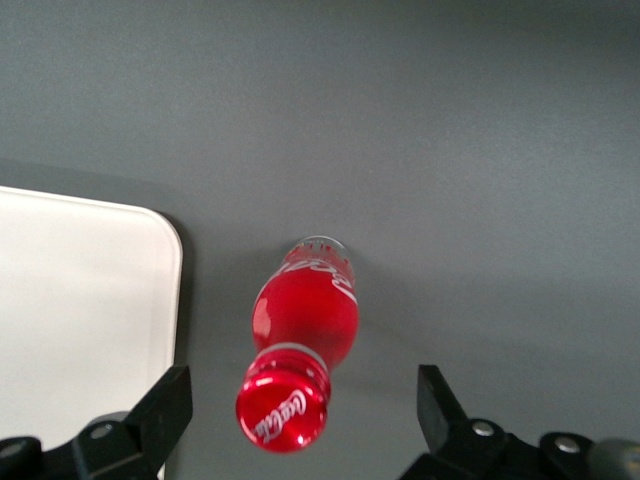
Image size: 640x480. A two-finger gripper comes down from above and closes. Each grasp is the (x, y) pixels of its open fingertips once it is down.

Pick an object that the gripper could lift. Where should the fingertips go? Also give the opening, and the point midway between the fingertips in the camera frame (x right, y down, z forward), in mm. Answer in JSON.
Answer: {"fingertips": [[223, 351], [358, 377]], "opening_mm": 52, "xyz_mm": [-13, 47, 145]}

